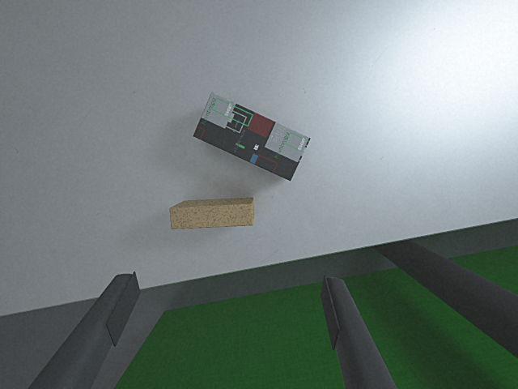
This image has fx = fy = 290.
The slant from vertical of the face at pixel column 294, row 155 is 90 deg.
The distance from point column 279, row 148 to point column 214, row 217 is 96 mm.
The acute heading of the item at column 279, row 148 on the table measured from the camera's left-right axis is 25 deg.
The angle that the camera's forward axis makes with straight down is 6 deg.
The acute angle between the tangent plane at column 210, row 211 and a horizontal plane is 1 deg.
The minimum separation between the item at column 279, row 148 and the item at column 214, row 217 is 37 mm.
